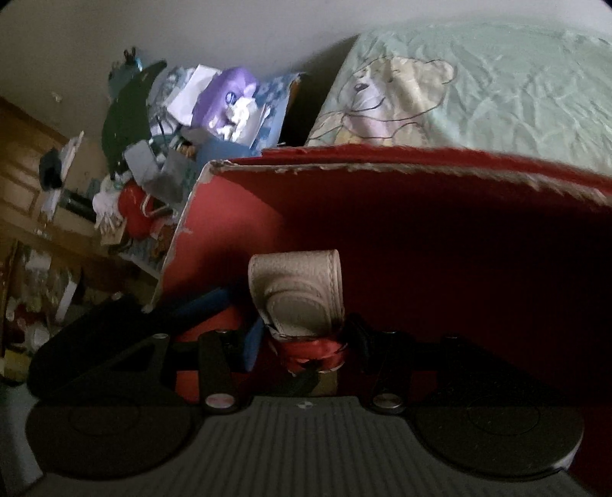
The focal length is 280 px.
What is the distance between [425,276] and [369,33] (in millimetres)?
397

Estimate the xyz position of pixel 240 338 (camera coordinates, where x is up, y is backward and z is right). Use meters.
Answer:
(-0.032, -0.096, -0.024)

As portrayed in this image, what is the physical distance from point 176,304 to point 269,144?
32.1 centimetres

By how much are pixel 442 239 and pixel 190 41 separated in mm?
668

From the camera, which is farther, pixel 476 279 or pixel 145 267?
pixel 145 267

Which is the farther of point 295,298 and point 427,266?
point 427,266

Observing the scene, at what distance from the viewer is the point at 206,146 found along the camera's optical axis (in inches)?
17.15

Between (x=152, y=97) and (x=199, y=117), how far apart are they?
132 mm

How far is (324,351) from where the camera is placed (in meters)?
0.119

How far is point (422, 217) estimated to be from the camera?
13.8 centimetres

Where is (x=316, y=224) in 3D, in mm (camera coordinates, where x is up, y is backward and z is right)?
(18, -225, 8)

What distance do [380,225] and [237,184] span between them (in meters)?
0.104

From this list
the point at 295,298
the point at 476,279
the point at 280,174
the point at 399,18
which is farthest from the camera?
the point at 399,18

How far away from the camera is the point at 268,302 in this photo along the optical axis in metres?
0.120

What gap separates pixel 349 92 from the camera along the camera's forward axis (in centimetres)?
32.3

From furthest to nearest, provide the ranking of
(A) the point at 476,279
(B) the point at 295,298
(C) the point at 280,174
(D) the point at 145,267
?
(D) the point at 145,267, (A) the point at 476,279, (C) the point at 280,174, (B) the point at 295,298

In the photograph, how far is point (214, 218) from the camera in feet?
0.633

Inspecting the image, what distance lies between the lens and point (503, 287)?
0.160 meters

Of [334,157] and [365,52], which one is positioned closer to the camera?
[334,157]

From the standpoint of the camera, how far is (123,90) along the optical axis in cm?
45.4

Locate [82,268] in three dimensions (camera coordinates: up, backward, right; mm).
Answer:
(-165, -1684, -1719)

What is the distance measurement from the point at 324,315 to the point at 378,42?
1.336ft

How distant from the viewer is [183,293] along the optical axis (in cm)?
18.1
